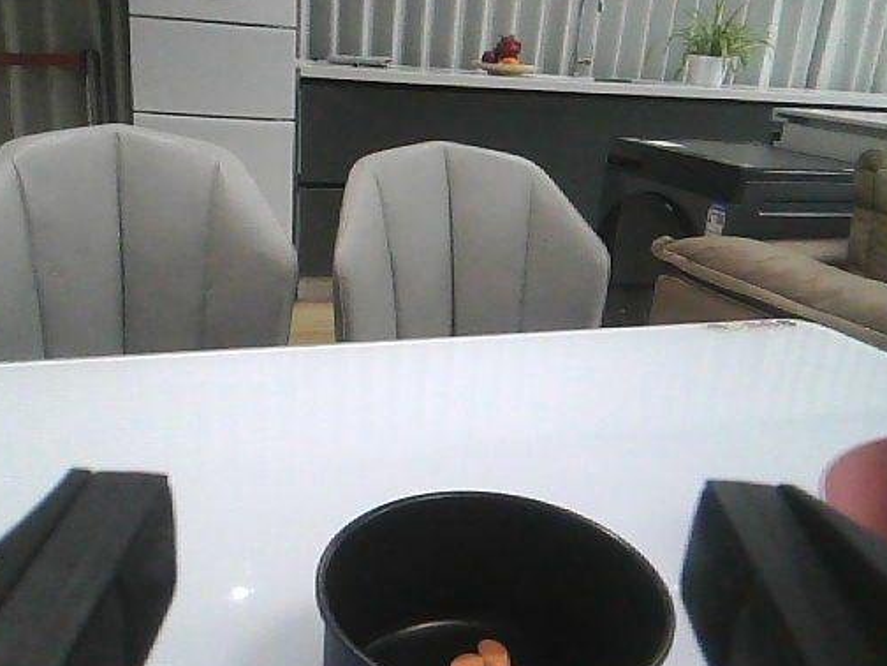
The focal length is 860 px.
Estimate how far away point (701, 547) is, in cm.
11.2
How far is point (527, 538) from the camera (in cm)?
50.7
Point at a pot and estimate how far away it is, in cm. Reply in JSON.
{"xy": [432, 575], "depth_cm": 52.0}
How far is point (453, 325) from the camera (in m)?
1.49
